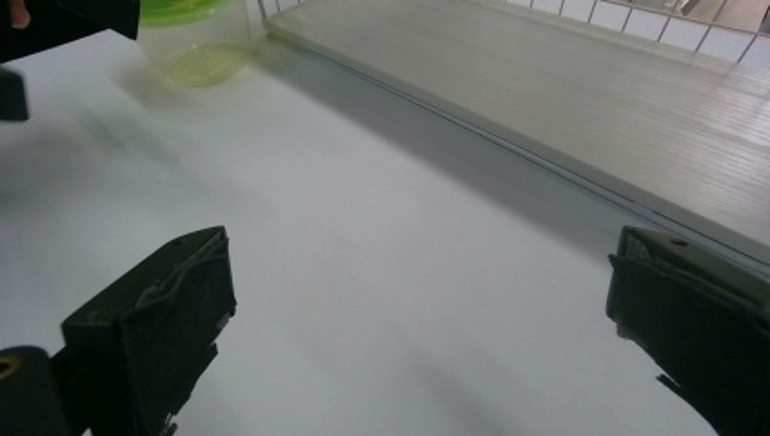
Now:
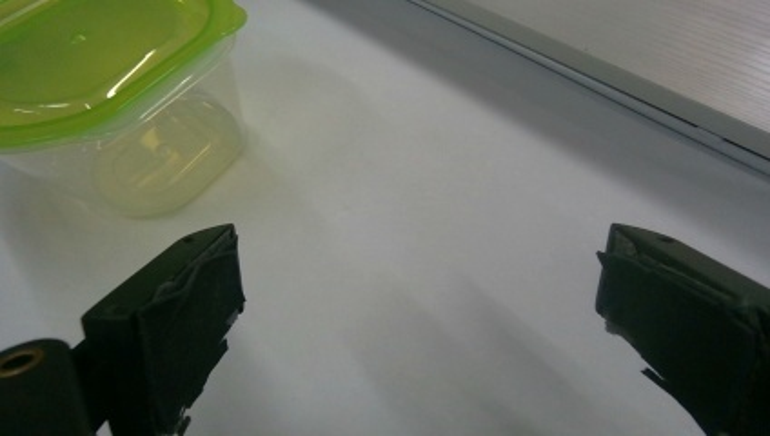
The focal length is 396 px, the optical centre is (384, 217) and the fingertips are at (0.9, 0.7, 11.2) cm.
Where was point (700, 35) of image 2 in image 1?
[632, 127]
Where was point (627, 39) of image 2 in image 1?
[575, 130]
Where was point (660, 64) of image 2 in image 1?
[601, 152]
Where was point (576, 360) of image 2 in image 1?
[549, 401]
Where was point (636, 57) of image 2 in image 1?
[582, 146]
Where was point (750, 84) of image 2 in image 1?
[670, 168]
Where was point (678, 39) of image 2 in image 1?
[616, 131]
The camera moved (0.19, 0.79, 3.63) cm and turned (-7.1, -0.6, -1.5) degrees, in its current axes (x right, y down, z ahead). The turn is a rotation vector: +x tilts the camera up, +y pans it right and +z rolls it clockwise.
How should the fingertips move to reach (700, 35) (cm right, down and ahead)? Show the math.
Same point in image 1: (632, 127)
Lens distortion: small
Corrected for the turn = (632, 127) rotated by (7.1, 0.6, 1.5) degrees = (650, 80)
Disparity in x = 650 - 700 = -50 px
Pixels from centre = 650 - 384 = 266 px
Depth = (focal length × move right - pixels from centre × move ahead) / disparity = (396 × 0.19 - 266 × 3.63) / (-50) = (75.24 - 965.58) / (-50) = -890.34 / (-50) = 17.8 cm
Right of the camera ≈ 14.3 cm
Down from the camera ≈ -8.3 cm
From the fingertips = (right, down, depth) - fingertips = (14.3, -8.3, 17.8) - (0.9, 0.7, 11.2) = (13.4, -9.0, 6.6) cm
Would the fingertips close on that exact spot? no
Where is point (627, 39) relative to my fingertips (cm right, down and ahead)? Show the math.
Same point in image 1: (575, 130)
Lens distortion: small
Corrected for the turn = (575, 130) rotated by (7.1, 0.6, 1.5) degrees = (590, 82)
Disparity in y = 82 - 39 = 43 px
Pixels from centre = 82 - 217 = -135 px
Depth = (focal length × move down - pixels from centre × move ahead) / disparity = (396 × 0.79 - (-135) × 3.63) / 43 = (312.84 - (-490.05)) / 43 = 802.89 / 43 = 18.7 cm
Right of the camera ≈ 11.6 cm
Down from the camera ≈ -8.5 cm
From the fingertips = (right, down, depth) - fingertips = (11.6, -8.5, 18.7) - (0.9, 0.7, 11.2) = (10.7, -9.2, 7.5) cm
Would the fingertips close on that exact spot? no
